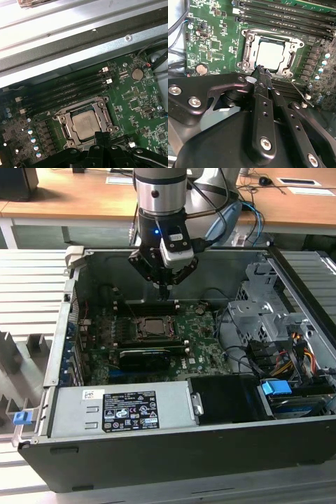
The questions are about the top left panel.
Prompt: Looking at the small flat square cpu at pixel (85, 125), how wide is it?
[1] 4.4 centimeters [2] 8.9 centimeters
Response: 1

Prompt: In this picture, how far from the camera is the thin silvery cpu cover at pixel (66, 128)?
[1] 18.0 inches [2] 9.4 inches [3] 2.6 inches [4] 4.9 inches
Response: 2

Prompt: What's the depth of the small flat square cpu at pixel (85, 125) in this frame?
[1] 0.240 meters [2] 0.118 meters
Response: 1

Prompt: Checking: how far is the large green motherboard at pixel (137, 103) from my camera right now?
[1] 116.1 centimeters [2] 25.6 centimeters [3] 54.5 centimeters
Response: 2

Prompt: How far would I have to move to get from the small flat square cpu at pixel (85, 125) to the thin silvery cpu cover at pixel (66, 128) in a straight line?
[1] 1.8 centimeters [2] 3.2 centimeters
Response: 2

